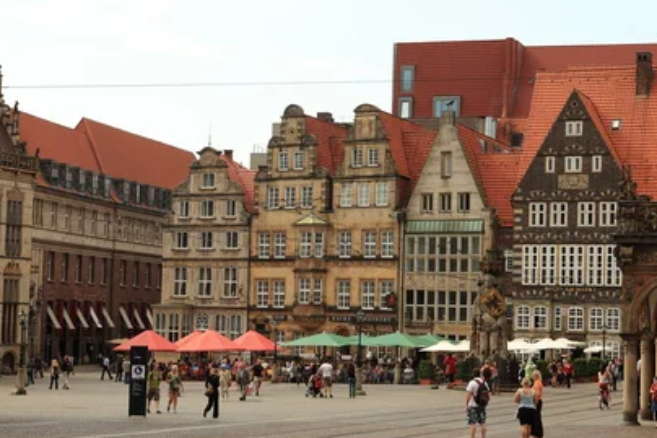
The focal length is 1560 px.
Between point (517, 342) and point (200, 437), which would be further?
point (517, 342)

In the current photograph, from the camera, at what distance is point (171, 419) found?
39.8 meters

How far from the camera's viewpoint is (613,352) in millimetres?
79253

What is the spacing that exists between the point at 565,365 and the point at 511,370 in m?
5.73

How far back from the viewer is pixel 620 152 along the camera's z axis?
79.5 meters

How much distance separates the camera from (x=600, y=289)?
7836 cm

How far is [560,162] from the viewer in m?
79.6

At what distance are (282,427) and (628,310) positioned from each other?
883 cm

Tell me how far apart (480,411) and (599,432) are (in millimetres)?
6757

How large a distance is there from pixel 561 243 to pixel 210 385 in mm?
42095

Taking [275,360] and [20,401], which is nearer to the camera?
[20,401]

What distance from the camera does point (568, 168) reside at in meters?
79.4

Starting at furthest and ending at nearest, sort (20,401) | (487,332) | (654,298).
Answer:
(487,332), (20,401), (654,298)

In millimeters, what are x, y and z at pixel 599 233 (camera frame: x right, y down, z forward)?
(13685, 739, 78620)

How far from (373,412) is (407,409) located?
8.88 ft

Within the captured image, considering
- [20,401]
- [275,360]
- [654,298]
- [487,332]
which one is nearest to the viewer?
[654,298]

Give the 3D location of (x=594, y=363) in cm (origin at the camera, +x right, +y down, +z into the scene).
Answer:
(1283, 699, 7505)

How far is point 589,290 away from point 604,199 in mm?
4660

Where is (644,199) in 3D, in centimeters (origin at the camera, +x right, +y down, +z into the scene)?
(782, -48, 3844)

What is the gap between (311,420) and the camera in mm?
39195

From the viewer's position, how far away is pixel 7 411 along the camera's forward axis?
43.0 metres

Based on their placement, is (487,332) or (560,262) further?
(560,262)

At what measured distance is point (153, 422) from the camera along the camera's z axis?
37872mm
